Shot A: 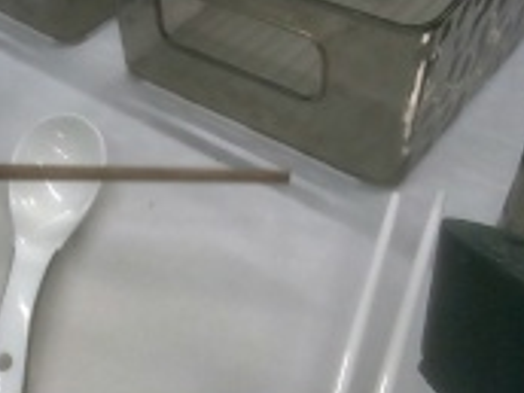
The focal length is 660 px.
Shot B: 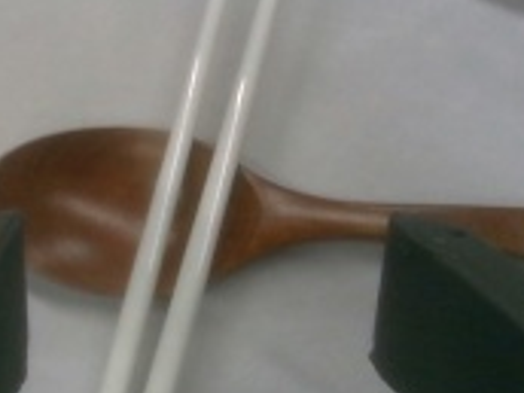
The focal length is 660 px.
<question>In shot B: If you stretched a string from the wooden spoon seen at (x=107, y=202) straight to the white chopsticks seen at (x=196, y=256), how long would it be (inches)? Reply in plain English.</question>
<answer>Estimated: 1.0 in.</answer>
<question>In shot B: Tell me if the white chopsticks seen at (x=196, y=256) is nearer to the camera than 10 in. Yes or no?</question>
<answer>Yes.</answer>
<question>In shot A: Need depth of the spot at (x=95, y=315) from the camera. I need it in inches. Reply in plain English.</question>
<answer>It's about 9.4 in away.</answer>
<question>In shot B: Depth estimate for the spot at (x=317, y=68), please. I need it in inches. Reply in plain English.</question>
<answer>I'd say 7.2 in.</answer>
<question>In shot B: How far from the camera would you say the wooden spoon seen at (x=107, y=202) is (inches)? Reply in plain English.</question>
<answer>That's 6.0 in.</answer>
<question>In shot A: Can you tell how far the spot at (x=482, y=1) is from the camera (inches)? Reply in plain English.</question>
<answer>Maybe 10.2 in.</answer>
